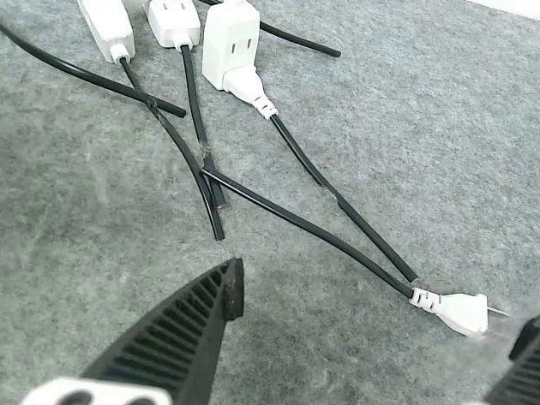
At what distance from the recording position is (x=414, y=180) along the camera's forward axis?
0.828 ft

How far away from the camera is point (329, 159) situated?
24.5 cm

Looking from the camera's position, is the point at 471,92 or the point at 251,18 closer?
the point at 251,18

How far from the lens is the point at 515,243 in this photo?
0.800ft

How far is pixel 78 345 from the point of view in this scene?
0.532 feet

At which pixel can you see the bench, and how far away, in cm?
(441,109), 29.6 cm

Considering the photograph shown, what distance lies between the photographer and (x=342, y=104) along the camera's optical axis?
0.274 meters

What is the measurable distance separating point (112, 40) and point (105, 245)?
4.81 inches

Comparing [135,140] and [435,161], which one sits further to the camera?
[435,161]

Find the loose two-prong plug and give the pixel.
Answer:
(462, 312)

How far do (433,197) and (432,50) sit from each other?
0.160 meters

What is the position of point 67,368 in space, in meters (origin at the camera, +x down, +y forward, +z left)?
(0.067, 0.157, 0.081)

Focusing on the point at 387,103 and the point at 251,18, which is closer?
the point at 251,18

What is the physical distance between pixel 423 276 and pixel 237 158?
0.415ft

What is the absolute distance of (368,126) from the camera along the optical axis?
26.9 centimetres

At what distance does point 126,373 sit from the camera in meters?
0.075

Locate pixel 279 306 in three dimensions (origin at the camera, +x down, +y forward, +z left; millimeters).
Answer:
(51, 189, -5)

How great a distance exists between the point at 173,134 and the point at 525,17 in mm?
415

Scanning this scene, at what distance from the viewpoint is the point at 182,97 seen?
244 mm
